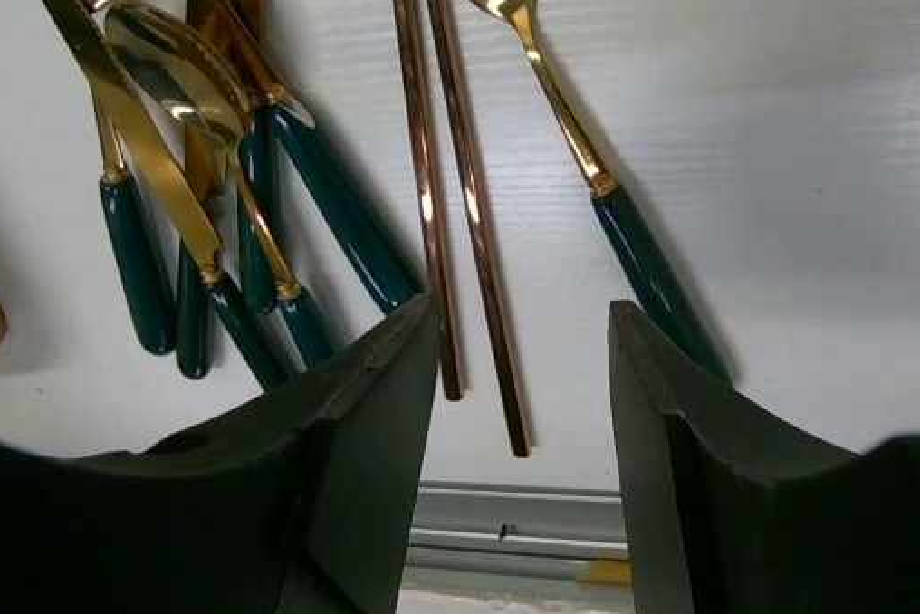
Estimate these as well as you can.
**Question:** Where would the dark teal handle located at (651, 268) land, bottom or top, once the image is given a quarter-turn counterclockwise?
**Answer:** top

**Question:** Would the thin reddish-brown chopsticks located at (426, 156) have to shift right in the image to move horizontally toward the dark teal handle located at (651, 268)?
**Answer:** yes

